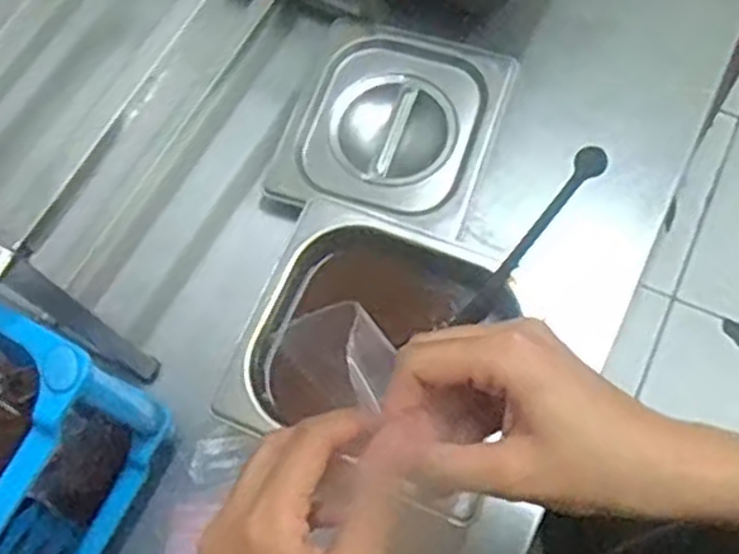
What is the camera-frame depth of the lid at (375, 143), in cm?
66.5
